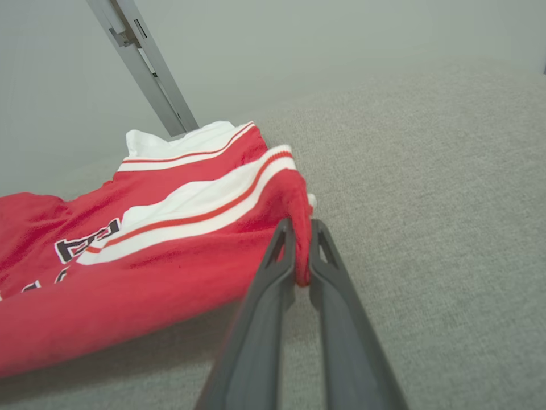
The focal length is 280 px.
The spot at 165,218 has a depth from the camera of 19.9 centimetres.
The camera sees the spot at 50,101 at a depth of 63.9 centimetres.
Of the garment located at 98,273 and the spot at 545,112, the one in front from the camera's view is the garment located at 98,273.
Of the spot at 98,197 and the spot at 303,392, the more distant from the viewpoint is the spot at 98,197.
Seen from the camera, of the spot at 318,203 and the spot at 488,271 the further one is the spot at 318,203.
